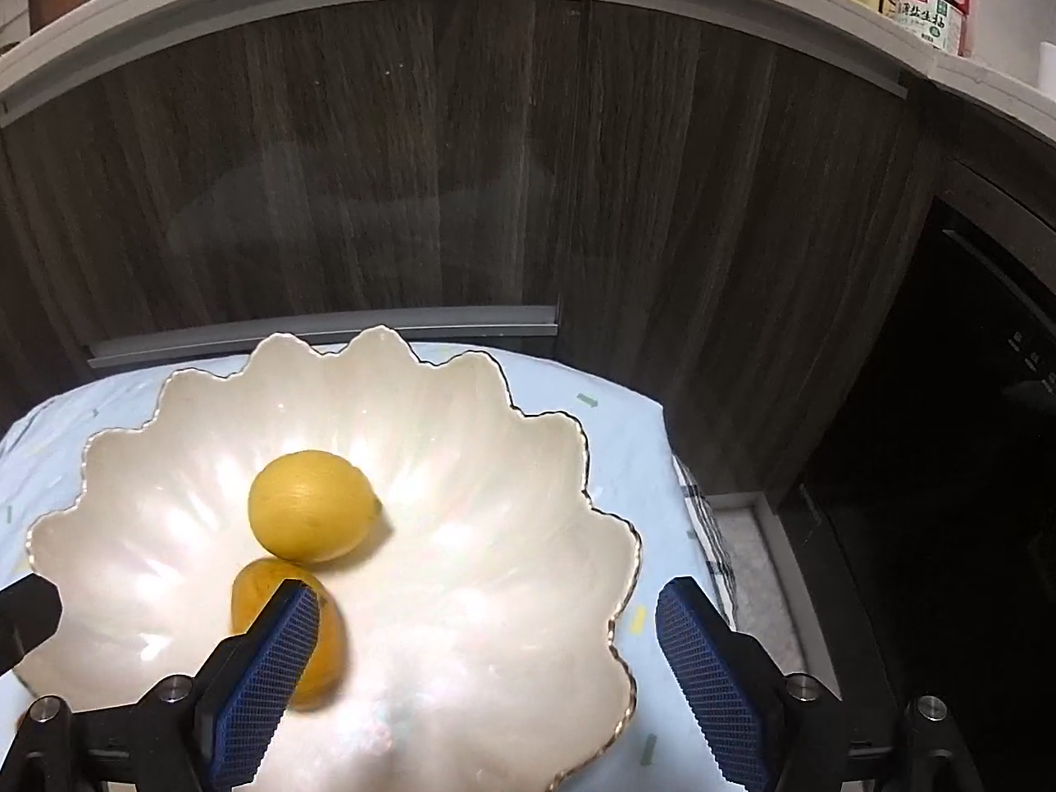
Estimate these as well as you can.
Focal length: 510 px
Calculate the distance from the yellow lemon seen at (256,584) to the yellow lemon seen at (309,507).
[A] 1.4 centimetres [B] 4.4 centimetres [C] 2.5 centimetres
[B]
